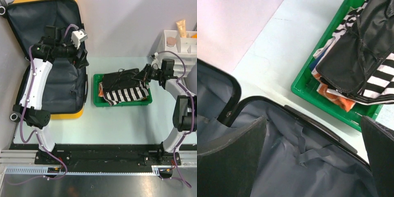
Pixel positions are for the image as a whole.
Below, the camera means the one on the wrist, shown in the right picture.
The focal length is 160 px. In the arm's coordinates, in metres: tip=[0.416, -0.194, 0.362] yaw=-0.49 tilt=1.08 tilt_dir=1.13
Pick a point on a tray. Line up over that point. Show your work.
Tray: pixel (317, 94)
Going straight down, the gripper lands at: (325, 125)
Gap right in the image ≈ -0.028 m
Gap up in the image ≈ 0.097 m
Image right, in the arm's axes = (cos(yaw), sin(yaw)) = (cos(-0.49), sin(-0.49)) = (0.882, -0.471)
Image up, in the arm's axes = (-sin(yaw), cos(yaw)) = (0.471, 0.882)
Move = gap right * image right + gap up * image up = -0.028 * (0.882, -0.471) + 0.097 * (0.471, 0.882) = (0.021, 0.099) m
New position = tip + move = (0.416, -0.194) + (0.021, 0.099) = (0.437, -0.095) m
Distance to move = sqrt(0.021^2 + 0.099^2) = 0.101 m
Lined up already (within 0.02 m)? 0.101 >= 0.02, so no
